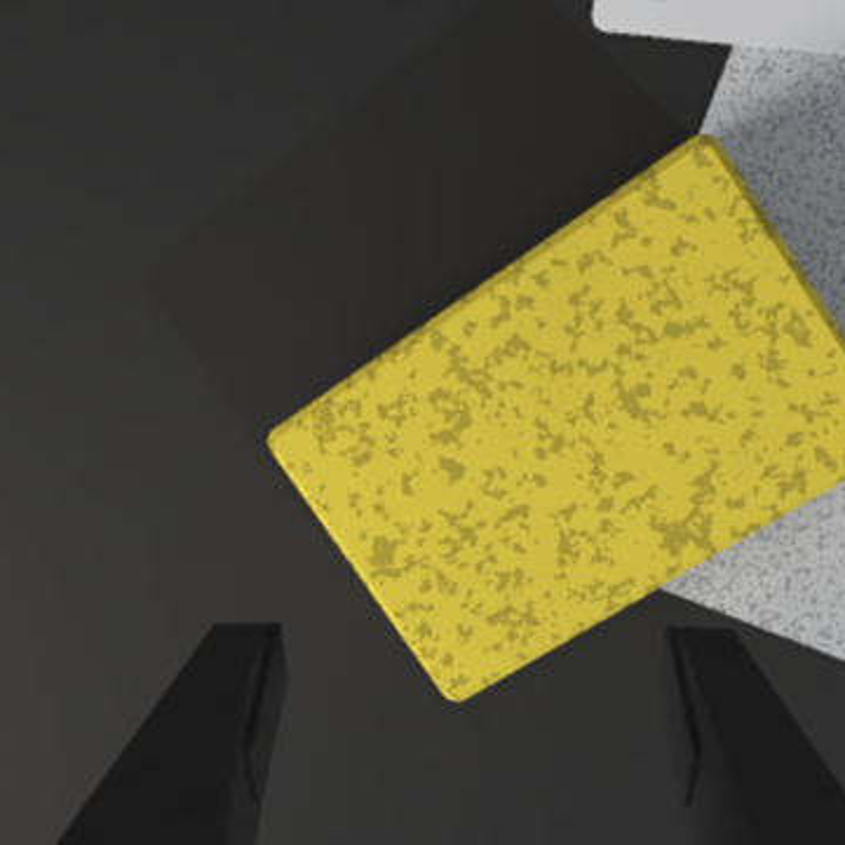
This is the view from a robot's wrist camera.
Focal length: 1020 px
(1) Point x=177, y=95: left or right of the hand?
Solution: From what I can see, left.
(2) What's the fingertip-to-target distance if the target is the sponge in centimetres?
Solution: About 10.5 centimetres.
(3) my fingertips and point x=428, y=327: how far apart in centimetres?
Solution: Distance is 11.2 centimetres.
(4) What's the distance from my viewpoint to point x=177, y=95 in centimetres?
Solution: Point x=177, y=95 sits about 24.3 centimetres away.
